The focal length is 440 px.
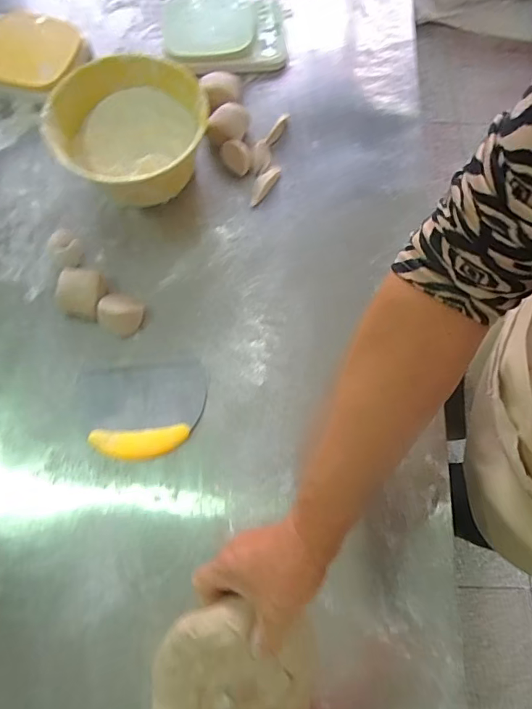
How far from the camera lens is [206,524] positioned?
1.620 ft

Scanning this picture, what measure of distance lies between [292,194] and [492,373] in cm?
36.9

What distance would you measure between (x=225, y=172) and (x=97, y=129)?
184mm

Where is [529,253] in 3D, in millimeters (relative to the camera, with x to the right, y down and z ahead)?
(143, -55, 241)

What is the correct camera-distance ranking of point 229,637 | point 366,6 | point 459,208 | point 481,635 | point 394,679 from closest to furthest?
1. point 459,208
2. point 229,637
3. point 394,679
4. point 366,6
5. point 481,635

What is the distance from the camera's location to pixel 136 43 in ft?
2.41

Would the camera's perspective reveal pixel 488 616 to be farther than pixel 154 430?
Yes

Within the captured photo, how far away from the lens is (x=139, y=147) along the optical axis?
0.60m

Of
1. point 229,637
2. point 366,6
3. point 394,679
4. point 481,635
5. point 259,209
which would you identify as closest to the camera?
point 229,637

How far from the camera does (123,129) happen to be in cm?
61.4

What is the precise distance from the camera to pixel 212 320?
0.57m

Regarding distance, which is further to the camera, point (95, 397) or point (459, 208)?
point (95, 397)

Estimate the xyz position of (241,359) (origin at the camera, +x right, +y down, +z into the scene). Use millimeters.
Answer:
(-31, 7, 557)

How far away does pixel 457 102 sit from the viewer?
1652 millimetres

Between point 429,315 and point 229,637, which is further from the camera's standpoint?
point 229,637

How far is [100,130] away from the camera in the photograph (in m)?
0.61

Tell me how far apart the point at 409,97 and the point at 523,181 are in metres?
0.57

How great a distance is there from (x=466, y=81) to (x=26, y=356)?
1862 mm

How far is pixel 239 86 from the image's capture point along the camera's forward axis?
679 millimetres

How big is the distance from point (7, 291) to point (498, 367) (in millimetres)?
592

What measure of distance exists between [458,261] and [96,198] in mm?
526

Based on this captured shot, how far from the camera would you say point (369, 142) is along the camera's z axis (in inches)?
26.12

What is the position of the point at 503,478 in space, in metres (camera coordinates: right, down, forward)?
(0.305, 0.160, 0.569)
